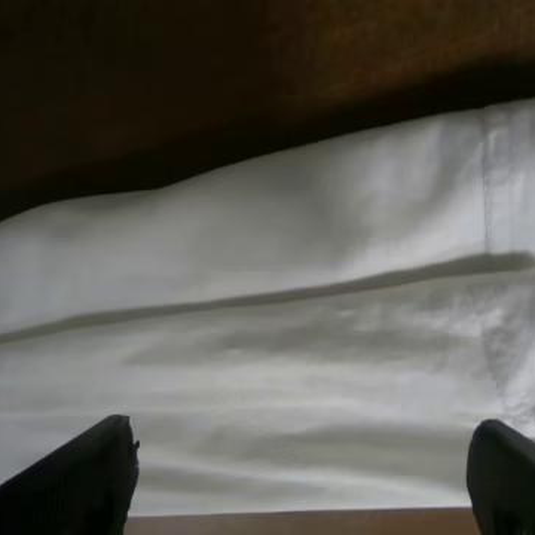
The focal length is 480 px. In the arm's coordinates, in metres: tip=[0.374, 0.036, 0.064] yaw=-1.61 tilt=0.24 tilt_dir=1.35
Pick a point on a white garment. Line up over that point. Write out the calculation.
White garment: pixel (393, 284)
Spot straight below the gripper: (348, 309)
Gap right in the image ≈ 0.013 m
Gap up in the image ≈ 0.010 m
Image right, in the arm's axes = (cos(yaw), sin(yaw)) = (cos(-1.61), sin(-1.61)) = (-0.039, -0.999)
Image up, in the arm's axes = (-sin(yaw), cos(yaw)) = (0.999, -0.039)
Move = gap right × image right + gap up × image up = 0.013 × (-0.039, -0.999) + 0.010 × (0.999, -0.039) = (0.009, -0.013) m
New position = tip + move = (0.374, 0.036) + (0.009, -0.013) = (0.383, 0.023) m
Distance to move = √(0.009² + (-0.013)²) = 0.016 m
Already lined up (within 0.02 m)? 0.016 < 0.02, so yes
